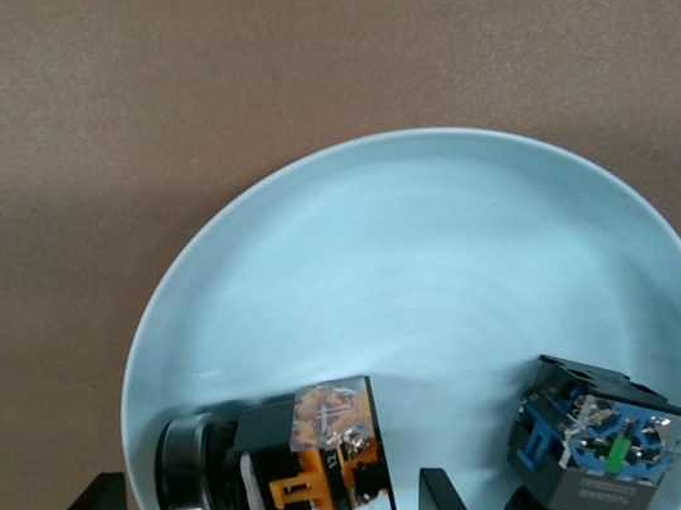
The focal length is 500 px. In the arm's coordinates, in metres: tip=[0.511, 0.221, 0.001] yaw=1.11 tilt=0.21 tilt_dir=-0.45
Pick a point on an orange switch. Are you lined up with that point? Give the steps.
Orange switch: pixel (284, 473)
Where the gripper would land: (276, 480)
Gap right in the image: about 0.004 m
Gap up in the image: about 0.019 m
Image right, in the arm's axes = (cos(yaw), sin(yaw)) = (cos(1.11), sin(1.11)) = (0.445, 0.896)
Image up, in the arm's axes = (-sin(yaw), cos(yaw)) = (-0.896, 0.445)
Move = gap right * image right + gap up * image up = 0.004 * (0.445, 0.896) + 0.019 * (-0.896, 0.445) = (-0.015, 0.012) m
Goal = tip + move = (0.511, 0.221) + (-0.015, 0.012) = (0.496, 0.233) m
Length of the move = sqrt((-0.015)^2 + 0.012^2) = 0.019 m
Lined up (within 0.02 m)? 0.019 < 0.02, so yes
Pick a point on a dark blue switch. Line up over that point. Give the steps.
Dark blue switch: pixel (601, 445)
Where the gripper would land: (276, 480)
Gap right in the image: about 0.097 m
Gap up in the image: about 0.021 m
Image right, in the arm's axes = (cos(yaw), sin(yaw)) = (cos(1.11), sin(1.11)) = (0.445, 0.896)
Image up, in the arm's axes = (-sin(yaw), cos(yaw)) = (-0.896, 0.445)
Move = gap right * image right + gap up * image up = 0.097 * (0.445, 0.896) + 0.021 * (-0.896, 0.445) = (0.024, 0.096) m
Goal = tip + move = (0.511, 0.221) + (0.024, 0.096) = (0.535, 0.317) m
Length of the move = sqrt(0.024^2 + 0.096^2) = 0.099 m
Lined up already (within 0.02 m)? 0.099 >= 0.02, so no
